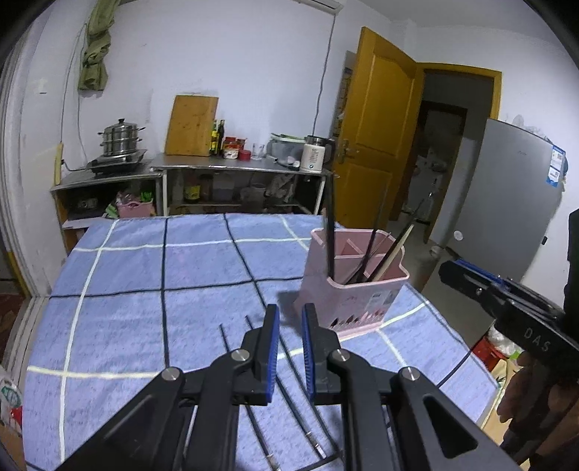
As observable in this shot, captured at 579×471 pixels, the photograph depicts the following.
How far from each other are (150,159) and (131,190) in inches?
13.59

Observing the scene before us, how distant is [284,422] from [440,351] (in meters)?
0.304

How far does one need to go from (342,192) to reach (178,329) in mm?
1605

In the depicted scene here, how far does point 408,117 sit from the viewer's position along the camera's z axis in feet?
5.309

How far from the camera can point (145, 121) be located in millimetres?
1201

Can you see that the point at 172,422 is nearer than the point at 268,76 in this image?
Yes

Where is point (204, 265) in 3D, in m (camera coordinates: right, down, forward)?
(-0.165, 0.056, 0.419)

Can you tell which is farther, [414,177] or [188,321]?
[414,177]

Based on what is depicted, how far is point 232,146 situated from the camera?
4.862ft

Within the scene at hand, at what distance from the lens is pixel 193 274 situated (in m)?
0.390

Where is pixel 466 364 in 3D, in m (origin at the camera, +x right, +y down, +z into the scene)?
(0.329, 0.230, 0.276)

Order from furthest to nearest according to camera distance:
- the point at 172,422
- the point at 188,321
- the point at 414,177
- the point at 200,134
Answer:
the point at 414,177 > the point at 200,134 > the point at 188,321 > the point at 172,422

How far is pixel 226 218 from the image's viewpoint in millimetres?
607

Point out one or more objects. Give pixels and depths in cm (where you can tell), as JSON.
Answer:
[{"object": "grey fridge", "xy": [508, 201]}, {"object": "pink divided utensil holder", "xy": [351, 289], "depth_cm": 27.1}]

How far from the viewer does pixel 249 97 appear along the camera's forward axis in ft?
4.692

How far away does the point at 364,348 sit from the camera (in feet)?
1.003

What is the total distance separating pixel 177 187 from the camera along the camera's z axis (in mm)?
1379

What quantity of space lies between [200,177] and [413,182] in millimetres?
3226
